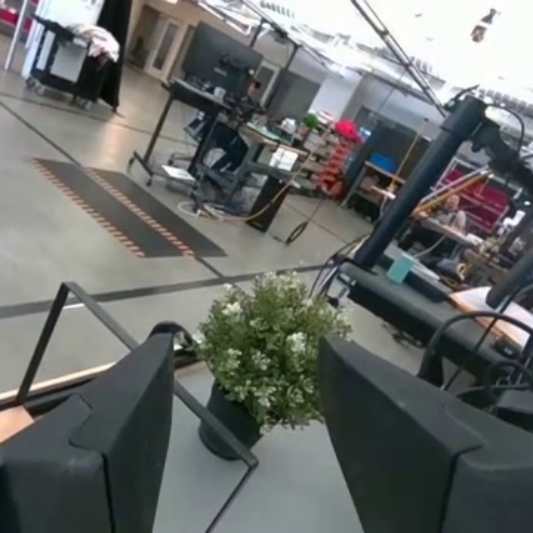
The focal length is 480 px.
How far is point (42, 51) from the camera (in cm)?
519.4
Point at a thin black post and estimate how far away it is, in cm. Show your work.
Location: (458, 128)
Endpoints: (364, 269), (477, 99)
Size in pixels = sqrt((477 - 364)^2 + (269 - 99)^2) = 204 px
True size ≈ 37.8 cm
Distance = focal length * true size / size in pixels = 480 * 37.8 / 204 = 88.9 cm
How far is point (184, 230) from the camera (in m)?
3.605
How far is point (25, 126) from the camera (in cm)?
422.4
